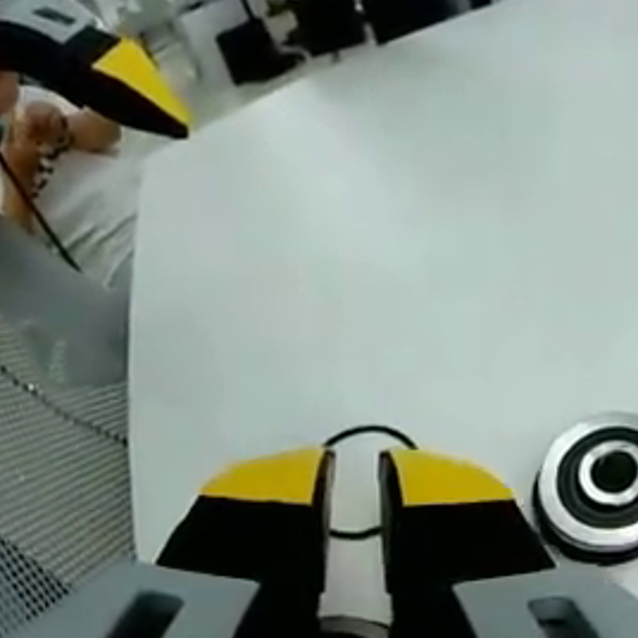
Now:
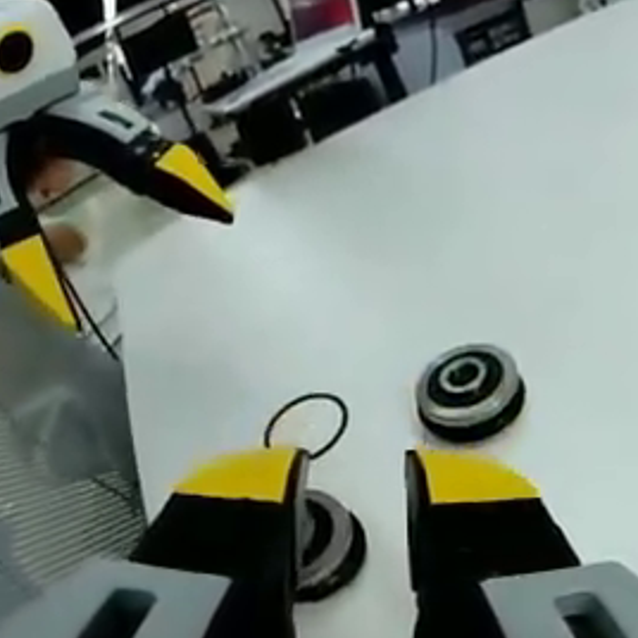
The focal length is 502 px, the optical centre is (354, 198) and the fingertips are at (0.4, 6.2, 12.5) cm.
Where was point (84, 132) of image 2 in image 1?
[19, 34]
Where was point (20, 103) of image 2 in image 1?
out of view
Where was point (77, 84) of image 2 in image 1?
out of view
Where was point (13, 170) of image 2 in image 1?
out of view
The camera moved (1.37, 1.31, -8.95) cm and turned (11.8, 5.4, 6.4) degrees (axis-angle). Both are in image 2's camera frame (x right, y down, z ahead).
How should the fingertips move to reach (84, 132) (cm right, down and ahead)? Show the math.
Same point in image 1: (19, 34)
Lens distortion: too large to triangulate
Depth ≈ 24.1 cm
Right of the camera ≈ -14.6 cm
Down from the camera ≈ -3.6 cm
From the fingertips = (right, down, depth) - fingertips = (-14.6, -3.6, 24.1) - (0.4, 6.2, 12.5) = (-15.0, -9.8, 11.6) cm
Between the fingers? no
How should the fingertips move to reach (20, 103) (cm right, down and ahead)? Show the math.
Same point in image 1: out of view, so can't triangulate
Depth ≈ 22.1 cm
Right of the camera ≈ -17.8 cm
Down from the camera ≈ -5.1 cm
From the fingertips = (right, down, depth) - fingertips = (-17.8, -5.1, 22.1) - (0.4, 6.2, 12.5) = (-18.2, -11.3, 9.6) cm
Between the fingers? no
